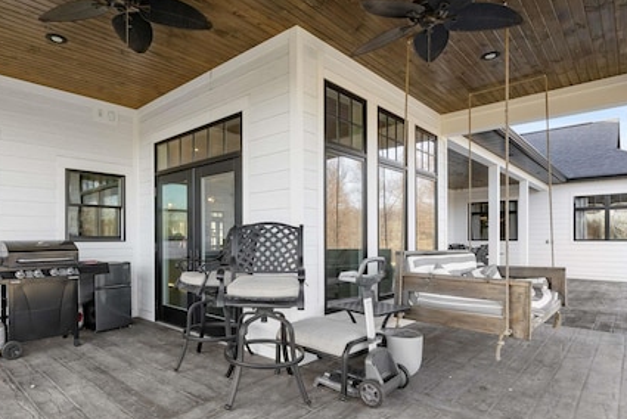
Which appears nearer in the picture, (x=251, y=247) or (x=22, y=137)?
(x=251, y=247)

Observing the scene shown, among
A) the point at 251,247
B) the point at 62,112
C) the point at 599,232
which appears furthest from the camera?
the point at 599,232

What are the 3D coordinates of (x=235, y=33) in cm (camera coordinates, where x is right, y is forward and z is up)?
(-78, 360, 167)

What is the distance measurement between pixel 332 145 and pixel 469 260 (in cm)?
239

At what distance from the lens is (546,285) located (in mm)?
4625

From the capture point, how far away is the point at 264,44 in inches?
150

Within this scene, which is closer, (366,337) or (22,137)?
(366,337)

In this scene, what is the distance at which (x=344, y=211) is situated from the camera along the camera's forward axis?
168 inches

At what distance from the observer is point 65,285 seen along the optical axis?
3.76m

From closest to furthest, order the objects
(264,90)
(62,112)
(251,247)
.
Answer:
(251,247)
(264,90)
(62,112)

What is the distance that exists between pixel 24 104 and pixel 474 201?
44.2ft

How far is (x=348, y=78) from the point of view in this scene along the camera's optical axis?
4.36 metres

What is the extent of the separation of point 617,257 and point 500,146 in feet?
17.5

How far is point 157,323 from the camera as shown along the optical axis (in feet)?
15.5

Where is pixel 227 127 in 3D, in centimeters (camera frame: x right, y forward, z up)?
(-100, 419, 92)

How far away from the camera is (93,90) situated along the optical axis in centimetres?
466

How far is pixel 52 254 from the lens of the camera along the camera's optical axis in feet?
12.1

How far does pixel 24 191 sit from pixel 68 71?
153 centimetres

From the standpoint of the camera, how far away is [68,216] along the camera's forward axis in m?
4.52

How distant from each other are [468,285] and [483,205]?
37.7 feet

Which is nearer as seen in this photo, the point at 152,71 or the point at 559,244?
the point at 152,71

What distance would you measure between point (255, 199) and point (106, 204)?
2652mm

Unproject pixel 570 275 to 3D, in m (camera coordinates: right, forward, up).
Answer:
(6.94, 11.29, -1.89)
